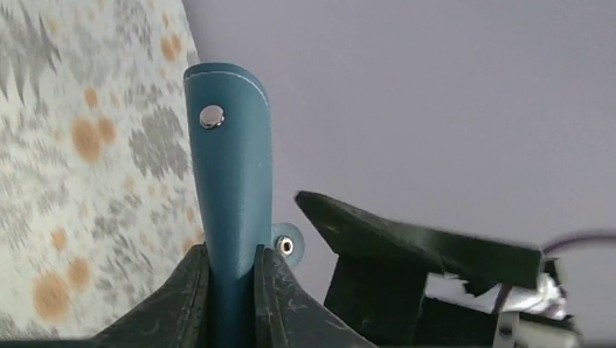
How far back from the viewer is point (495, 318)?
0.27 m

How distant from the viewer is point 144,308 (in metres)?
0.09

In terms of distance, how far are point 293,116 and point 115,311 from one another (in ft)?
1.58

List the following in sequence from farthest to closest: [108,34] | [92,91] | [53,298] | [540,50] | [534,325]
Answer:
[540,50], [108,34], [92,91], [53,298], [534,325]

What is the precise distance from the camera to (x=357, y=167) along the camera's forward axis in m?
0.86

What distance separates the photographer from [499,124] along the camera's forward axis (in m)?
0.80

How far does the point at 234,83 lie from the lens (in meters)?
0.13

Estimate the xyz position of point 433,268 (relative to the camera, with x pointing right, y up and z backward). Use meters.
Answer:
(0.061, -0.047, -0.258)

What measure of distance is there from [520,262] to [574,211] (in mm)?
618

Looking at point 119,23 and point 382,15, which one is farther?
point 382,15

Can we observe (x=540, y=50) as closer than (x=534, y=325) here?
No

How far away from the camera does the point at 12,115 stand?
40.8 cm

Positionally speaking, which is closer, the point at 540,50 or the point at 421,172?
the point at 540,50

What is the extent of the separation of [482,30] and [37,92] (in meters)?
0.62

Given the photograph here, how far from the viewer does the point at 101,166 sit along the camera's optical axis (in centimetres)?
51.1

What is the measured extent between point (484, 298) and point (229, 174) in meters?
0.20

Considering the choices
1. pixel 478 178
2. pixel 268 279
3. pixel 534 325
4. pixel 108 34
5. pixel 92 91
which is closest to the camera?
pixel 268 279

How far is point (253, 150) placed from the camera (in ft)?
0.43

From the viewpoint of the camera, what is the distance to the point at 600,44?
75.2 cm

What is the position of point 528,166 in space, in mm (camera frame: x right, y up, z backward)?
(327, 10, -802)

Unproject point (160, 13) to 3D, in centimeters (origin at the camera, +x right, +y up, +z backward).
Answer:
(-22.2, 24.1, -74.0)

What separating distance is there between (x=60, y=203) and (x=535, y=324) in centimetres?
38.6

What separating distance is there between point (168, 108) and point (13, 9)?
0.27 m
